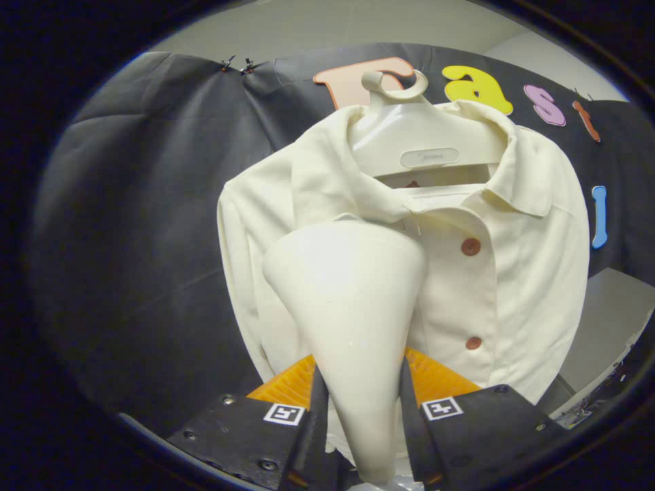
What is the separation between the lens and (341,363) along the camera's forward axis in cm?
9.1

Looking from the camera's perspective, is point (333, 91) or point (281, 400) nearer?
point (281, 400)

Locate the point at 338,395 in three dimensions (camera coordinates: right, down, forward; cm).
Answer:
(0.1, 8.9, 8.8)

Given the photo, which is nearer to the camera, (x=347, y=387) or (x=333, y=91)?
(x=347, y=387)

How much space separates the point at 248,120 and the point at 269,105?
8.0 centimetres

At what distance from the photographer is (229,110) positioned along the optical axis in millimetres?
476

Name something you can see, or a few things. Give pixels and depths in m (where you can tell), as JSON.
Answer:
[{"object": "hanger", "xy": [424, 140]}, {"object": "shirt", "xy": [509, 286], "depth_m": 0.129}, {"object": "steamer", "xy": [348, 307]}]

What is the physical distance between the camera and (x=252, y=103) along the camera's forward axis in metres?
0.50

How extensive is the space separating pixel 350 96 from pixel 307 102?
0.386 ft

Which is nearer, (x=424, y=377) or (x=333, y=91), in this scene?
(x=424, y=377)

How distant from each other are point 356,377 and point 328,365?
1.6cm

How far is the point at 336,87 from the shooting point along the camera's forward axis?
1.475 ft

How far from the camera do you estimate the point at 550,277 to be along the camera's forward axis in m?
0.12

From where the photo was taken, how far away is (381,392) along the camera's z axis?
3.30 inches

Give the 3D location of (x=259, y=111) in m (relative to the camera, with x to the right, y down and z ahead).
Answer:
(-0.221, -0.444, 0.502)

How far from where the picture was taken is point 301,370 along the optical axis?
10.1 centimetres

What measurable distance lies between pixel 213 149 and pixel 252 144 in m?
0.11

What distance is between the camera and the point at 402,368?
9.4 centimetres
